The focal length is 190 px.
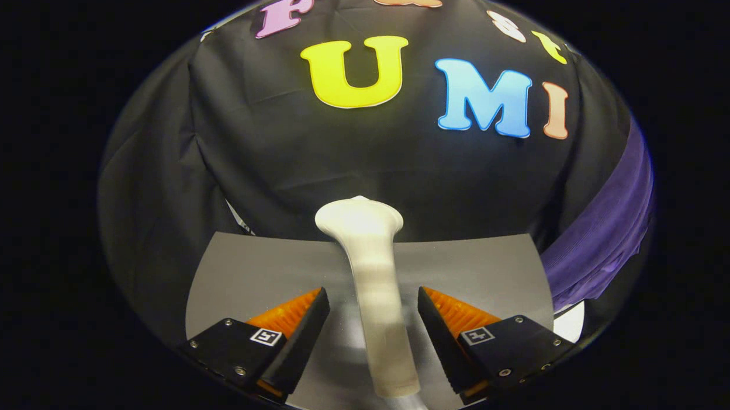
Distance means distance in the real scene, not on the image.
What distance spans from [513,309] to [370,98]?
664 millimetres

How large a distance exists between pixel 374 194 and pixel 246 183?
509mm

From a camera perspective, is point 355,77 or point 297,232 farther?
point 297,232

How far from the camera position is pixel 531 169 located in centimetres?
57.7

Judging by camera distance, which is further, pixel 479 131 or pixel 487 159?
pixel 487 159

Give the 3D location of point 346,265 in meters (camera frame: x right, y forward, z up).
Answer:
(-0.023, 0.228, -0.086)

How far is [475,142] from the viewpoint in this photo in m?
0.579

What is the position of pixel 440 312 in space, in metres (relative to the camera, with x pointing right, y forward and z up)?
(0.050, 0.101, -0.082)

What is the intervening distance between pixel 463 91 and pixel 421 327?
2.322 feet

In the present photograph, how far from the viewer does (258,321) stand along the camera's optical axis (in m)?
0.083

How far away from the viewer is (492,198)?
72.5cm

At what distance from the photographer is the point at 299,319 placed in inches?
3.78

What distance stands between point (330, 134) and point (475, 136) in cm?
50.6

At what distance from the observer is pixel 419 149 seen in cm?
63.4

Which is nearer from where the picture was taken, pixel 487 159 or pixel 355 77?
pixel 355 77

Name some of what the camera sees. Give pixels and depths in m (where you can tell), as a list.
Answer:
- black cloth wall [356,163]: 0.663 m
- grey table [251,268]: 0.230 m
- white garment steamer [373,274]: 0.168 m
- purple garment [607,226]

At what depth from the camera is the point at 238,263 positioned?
0.775ft

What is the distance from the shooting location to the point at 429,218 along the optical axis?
84.5 cm
